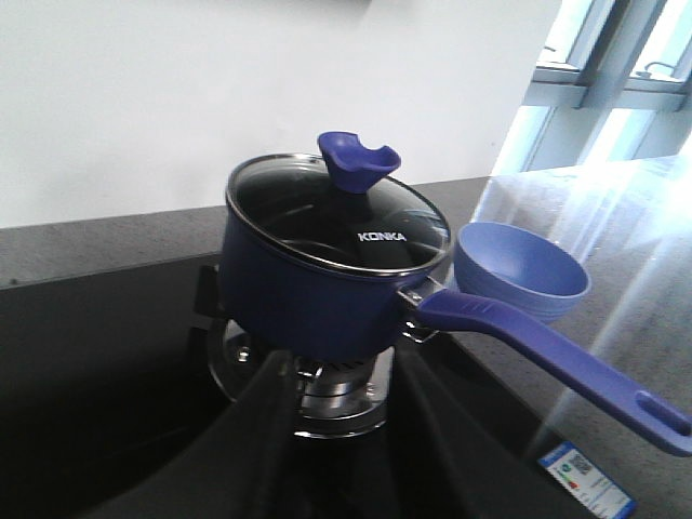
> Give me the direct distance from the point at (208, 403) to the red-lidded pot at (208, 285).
There isn't a red-lidded pot in this view.
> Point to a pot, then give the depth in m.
(308, 293), 0.326m
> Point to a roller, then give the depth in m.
There isn't a roller in this view.
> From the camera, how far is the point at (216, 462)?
Roughly 0.072m from the viewpoint.
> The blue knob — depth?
I'd say 0.362m.
